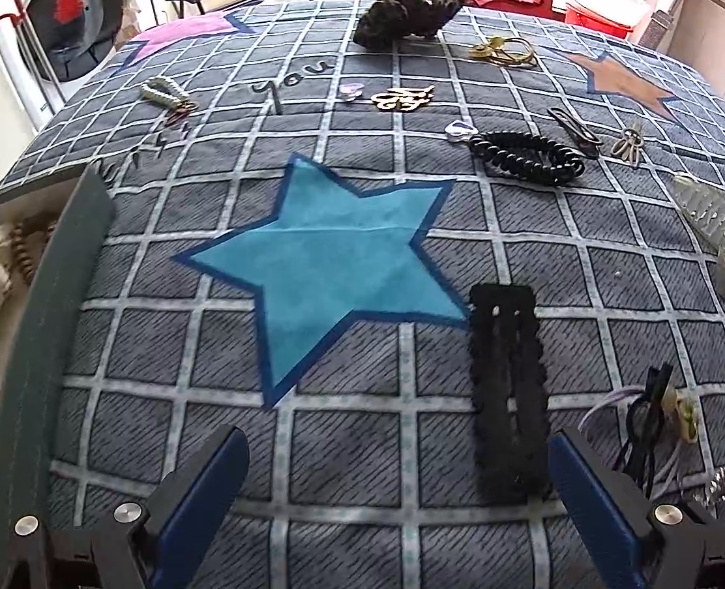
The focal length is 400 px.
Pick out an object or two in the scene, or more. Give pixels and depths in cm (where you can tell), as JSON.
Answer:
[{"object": "table", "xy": [367, 564], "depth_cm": 10.7}, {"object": "open tray", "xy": [67, 290], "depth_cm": 15.2}, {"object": "blue star", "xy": [328, 277], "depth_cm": 16.7}, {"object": "stacked washing machine", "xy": [60, 16]}, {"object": "black scalloped hair clip", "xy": [507, 388], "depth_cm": 13.4}]

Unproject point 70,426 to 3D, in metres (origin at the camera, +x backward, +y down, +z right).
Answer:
(-0.132, 0.053, -0.127)

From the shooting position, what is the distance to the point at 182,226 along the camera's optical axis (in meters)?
0.189

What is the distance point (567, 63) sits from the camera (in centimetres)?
29.6

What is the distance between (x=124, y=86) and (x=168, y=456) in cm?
35.1

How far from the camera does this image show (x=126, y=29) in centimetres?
134.0

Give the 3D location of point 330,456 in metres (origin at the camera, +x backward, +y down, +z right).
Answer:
(-0.127, 0.054, -0.011)

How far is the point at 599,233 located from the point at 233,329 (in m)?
0.179

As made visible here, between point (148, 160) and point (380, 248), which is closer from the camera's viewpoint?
point (380, 248)

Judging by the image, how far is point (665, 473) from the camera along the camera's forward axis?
112 millimetres

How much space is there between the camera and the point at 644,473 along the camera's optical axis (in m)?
0.113

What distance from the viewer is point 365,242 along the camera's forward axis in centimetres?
17.5

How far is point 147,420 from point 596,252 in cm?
21.1

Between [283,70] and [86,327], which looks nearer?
[86,327]

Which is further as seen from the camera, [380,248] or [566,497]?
[380,248]

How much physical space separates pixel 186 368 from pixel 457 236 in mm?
128

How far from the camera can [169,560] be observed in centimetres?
6.2

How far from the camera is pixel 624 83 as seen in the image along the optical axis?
287 millimetres
